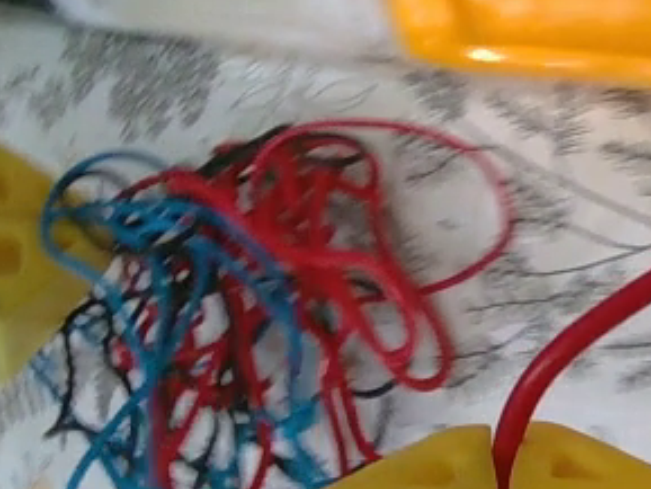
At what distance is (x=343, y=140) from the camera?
22.1 cm

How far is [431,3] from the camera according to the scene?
0.519 feet

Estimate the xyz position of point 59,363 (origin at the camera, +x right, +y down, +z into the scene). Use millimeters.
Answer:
(-79, 35, 291)

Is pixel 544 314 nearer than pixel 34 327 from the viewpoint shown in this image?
Yes

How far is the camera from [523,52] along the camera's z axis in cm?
15.3

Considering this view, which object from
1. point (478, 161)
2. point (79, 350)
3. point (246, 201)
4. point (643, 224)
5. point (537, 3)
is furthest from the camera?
point (79, 350)

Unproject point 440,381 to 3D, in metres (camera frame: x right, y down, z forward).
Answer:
(0.025, 0.030, 0.197)

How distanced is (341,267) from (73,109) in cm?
14.1

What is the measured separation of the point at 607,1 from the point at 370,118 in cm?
8.9

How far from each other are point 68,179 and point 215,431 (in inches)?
2.83

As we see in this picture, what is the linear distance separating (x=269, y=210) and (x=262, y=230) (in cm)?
1.0

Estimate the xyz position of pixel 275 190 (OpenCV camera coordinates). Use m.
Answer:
(-0.011, -0.013, 0.215)

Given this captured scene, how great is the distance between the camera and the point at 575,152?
18.1cm

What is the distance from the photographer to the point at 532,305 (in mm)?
185

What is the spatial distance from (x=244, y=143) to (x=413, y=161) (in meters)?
0.044

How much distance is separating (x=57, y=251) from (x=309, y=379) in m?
0.065

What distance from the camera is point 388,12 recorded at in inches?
6.58

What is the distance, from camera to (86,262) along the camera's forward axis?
0.221 metres

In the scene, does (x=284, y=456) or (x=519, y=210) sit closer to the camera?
(x=519, y=210)

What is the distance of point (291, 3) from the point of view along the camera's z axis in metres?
0.190

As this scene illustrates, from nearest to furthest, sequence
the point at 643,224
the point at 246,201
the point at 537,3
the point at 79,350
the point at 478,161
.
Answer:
the point at 537,3 → the point at 643,224 → the point at 478,161 → the point at 246,201 → the point at 79,350

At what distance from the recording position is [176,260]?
0.216 meters

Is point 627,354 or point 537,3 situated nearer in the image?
point 537,3
